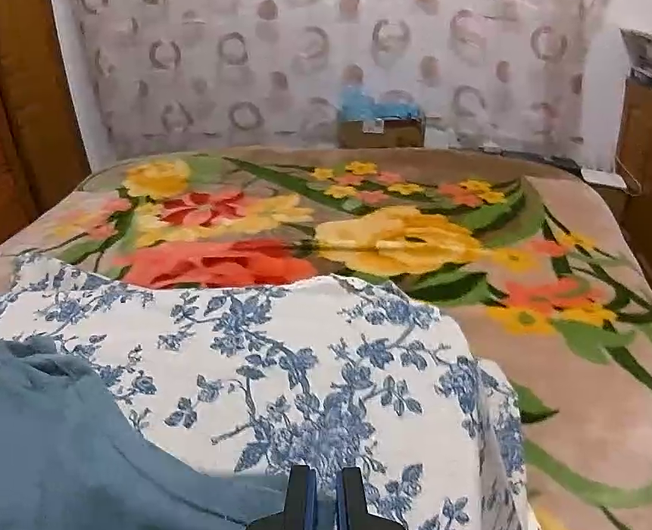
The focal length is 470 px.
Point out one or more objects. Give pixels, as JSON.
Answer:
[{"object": "pants", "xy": [26, 490]}]

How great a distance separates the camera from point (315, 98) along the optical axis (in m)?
1.891

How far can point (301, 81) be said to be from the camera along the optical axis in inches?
73.42

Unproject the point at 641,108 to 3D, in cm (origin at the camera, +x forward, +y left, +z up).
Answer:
(146.9, -119.0, 67.7)

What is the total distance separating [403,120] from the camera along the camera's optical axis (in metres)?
1.690

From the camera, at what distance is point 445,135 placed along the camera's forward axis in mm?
1865

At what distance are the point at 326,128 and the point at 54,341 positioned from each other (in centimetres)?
185.3

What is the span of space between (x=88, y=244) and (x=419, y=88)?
4.614 ft

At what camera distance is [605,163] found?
177.9 centimetres

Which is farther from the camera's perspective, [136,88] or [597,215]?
[136,88]

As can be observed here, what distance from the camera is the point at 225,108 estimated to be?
6.452 ft

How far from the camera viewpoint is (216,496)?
0.417 feet

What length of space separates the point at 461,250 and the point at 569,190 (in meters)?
0.498

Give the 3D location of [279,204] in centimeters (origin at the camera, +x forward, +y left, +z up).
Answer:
(103.3, 10.1, 13.4)

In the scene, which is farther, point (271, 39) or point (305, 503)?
point (271, 39)

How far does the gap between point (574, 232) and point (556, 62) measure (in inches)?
43.97

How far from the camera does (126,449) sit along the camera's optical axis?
0.467 ft

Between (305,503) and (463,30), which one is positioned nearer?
(305,503)
